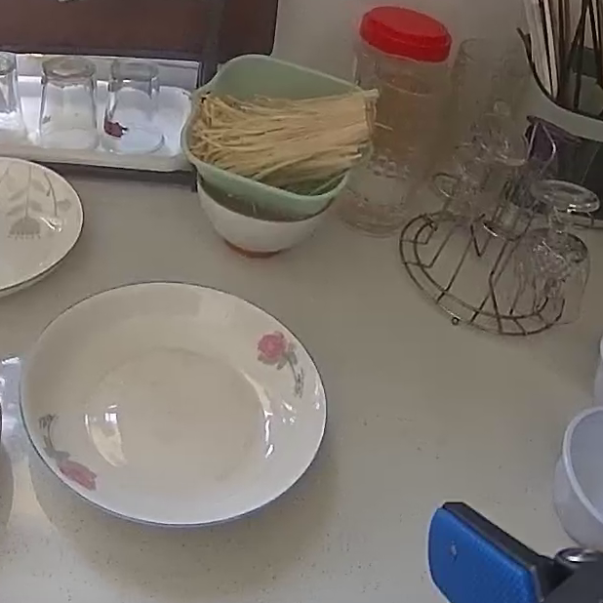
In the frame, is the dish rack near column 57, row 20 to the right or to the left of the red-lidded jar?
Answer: left
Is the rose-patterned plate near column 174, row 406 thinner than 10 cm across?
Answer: no
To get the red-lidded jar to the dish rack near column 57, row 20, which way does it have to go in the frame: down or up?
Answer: up
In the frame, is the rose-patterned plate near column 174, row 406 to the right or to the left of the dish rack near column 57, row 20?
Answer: right
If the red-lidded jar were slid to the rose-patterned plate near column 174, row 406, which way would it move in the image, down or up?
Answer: down
